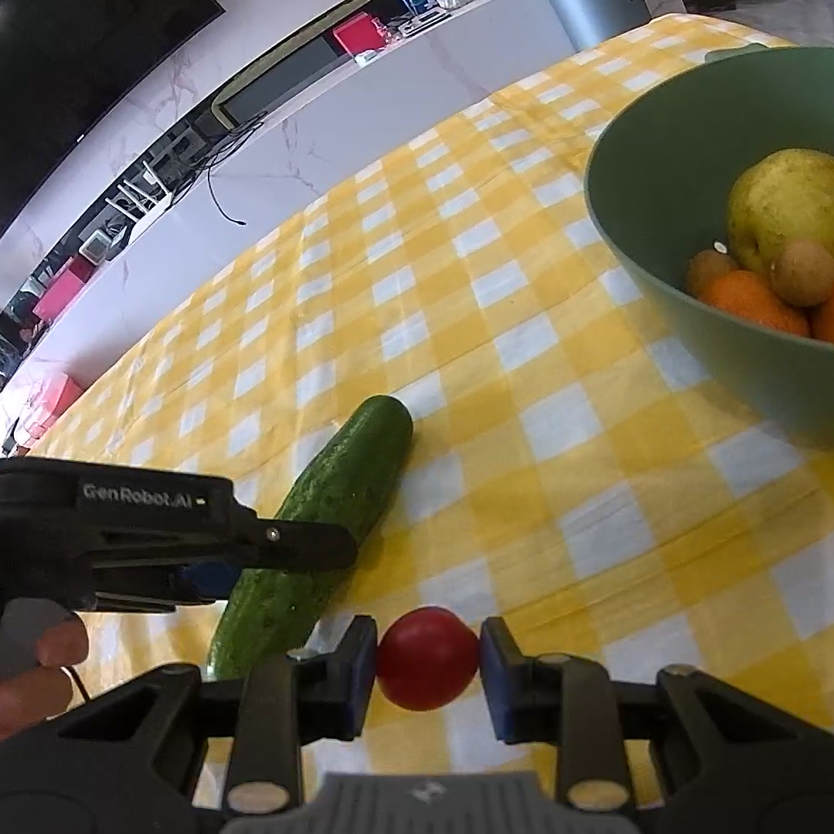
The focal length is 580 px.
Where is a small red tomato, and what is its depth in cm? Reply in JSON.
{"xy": [427, 655], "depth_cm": 13.5}
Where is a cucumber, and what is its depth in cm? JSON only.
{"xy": [273, 613], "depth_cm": 22.9}
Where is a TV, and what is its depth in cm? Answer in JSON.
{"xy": [6, 138], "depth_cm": 123.5}
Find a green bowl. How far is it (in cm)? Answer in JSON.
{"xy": [663, 166], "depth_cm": 20.0}
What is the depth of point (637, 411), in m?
0.217
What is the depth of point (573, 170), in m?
0.322
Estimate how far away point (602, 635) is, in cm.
18.4
